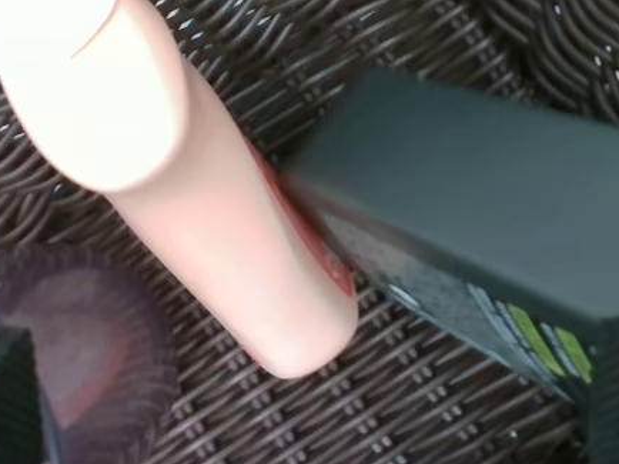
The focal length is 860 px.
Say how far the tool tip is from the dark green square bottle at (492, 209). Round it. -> 0.05 m in a straight line.
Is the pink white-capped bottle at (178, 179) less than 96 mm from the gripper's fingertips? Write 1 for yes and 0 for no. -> 1
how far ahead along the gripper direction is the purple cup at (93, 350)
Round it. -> About 0.05 m, forward only.
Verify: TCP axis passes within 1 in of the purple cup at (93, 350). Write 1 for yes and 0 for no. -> 0
